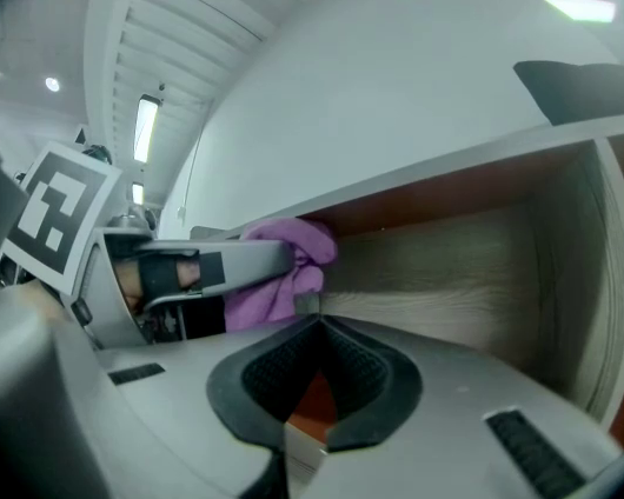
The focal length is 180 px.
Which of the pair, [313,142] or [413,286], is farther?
[313,142]

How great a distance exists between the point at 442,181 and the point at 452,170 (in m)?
0.013

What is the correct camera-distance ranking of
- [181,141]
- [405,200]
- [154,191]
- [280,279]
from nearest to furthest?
[405,200], [280,279], [181,141], [154,191]

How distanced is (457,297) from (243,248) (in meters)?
0.224

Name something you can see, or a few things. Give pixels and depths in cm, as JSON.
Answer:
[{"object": "cloth", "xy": [312, 239], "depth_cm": 15.5}]

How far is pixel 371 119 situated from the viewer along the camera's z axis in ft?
0.804

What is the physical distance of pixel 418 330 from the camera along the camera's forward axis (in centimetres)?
19.3

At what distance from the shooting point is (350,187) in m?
0.115

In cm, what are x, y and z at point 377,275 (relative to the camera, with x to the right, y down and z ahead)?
(8.9, 3.7, 23.4)

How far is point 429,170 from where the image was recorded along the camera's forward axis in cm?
8.1

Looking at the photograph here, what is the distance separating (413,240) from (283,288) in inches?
6.60

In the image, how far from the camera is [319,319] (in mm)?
105

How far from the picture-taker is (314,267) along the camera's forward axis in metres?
0.163

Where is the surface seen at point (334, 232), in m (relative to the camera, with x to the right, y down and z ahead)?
(0.030, -0.022, 0.232)

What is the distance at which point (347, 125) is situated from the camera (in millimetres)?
277

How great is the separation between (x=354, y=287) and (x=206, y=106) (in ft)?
7.935

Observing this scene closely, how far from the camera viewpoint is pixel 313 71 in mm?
352

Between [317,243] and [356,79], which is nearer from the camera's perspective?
[317,243]
